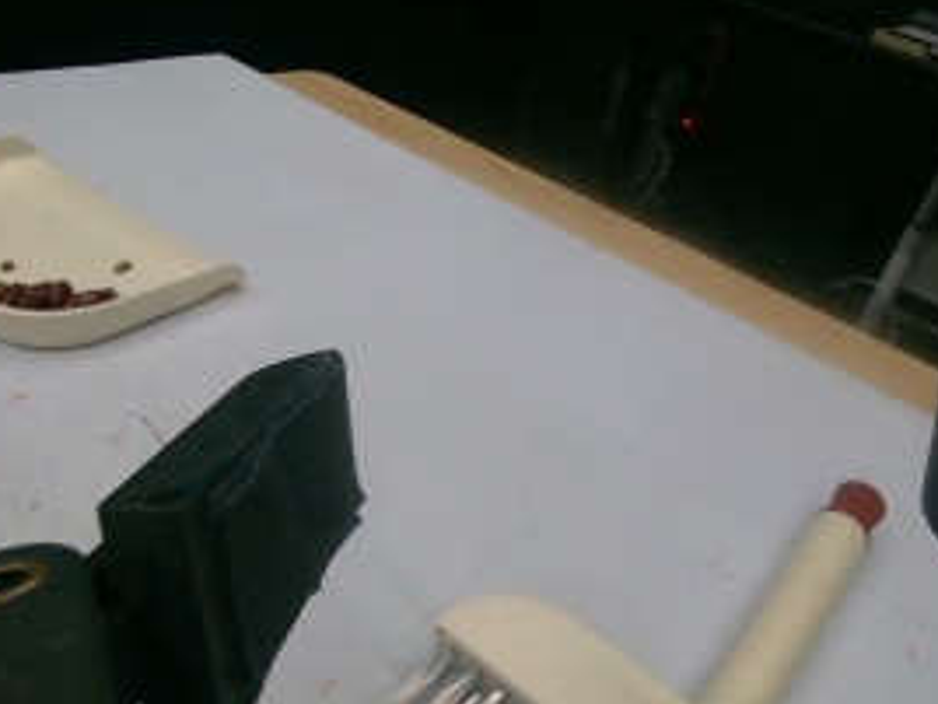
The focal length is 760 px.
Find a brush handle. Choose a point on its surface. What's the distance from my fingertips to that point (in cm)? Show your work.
Where the fingertips would meet: at (640, 415), depth: about 11.2 cm
Brush handle: at (789, 618), depth: about 25.1 cm
Forward = object depth - fingertip depth = 25.1 - 11.2 = 13.9 cm
Right of the fingertips: about 6.1 cm
Down from the fingertips: about 7.5 cm
Distance = sqrt(forward^2 + right^2 + down^2) = sqrt(13.9^2 + 6.1^2 + 7.5^2) = 16.9 cm
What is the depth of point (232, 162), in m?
0.482
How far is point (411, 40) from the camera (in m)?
1.497
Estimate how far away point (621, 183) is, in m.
1.956
